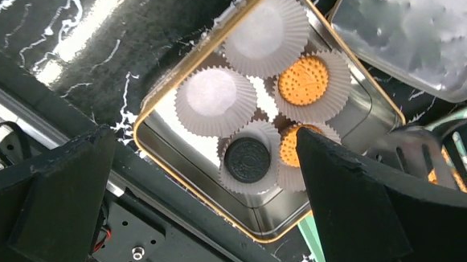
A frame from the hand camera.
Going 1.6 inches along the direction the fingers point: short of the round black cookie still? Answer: Yes
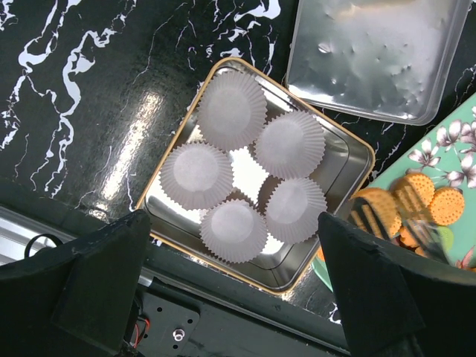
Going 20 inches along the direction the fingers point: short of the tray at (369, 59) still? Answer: No
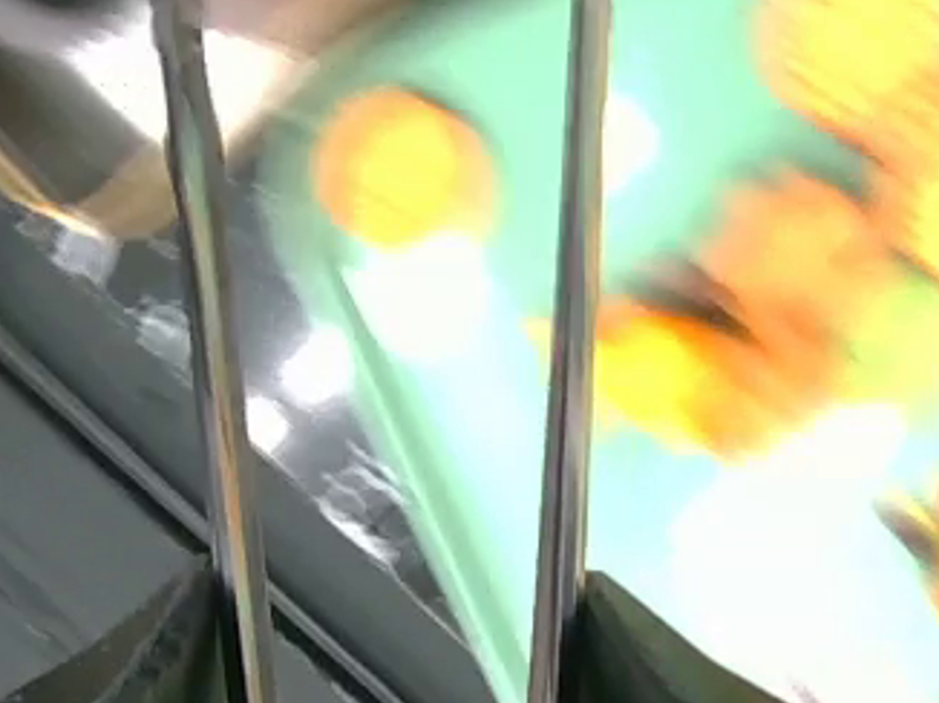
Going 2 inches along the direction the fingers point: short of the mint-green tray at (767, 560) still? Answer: Yes
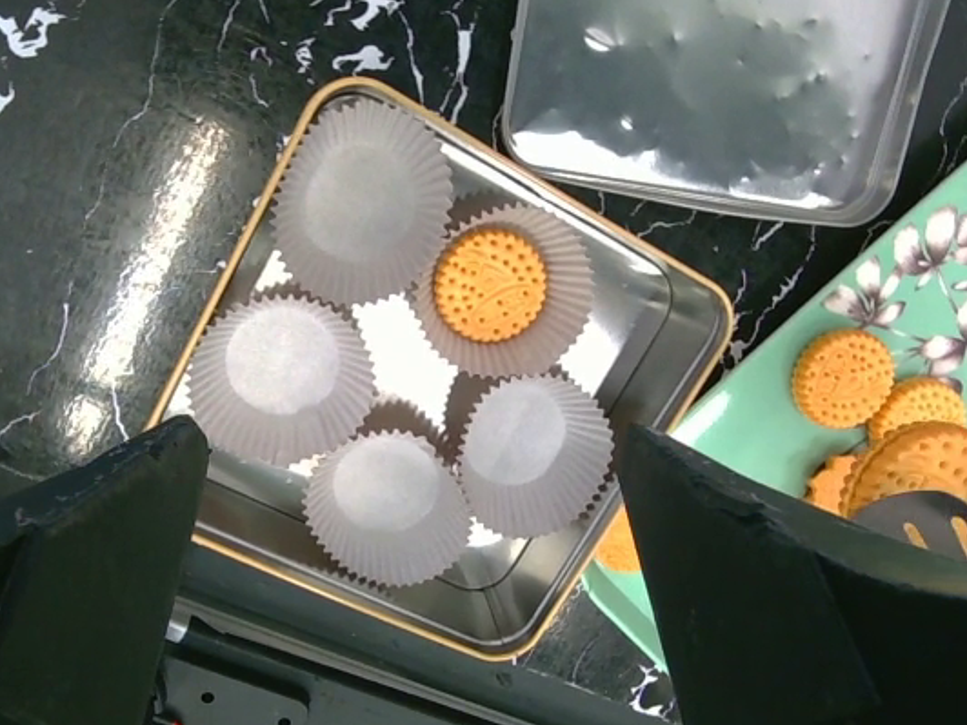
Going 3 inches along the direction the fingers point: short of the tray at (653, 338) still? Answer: Yes
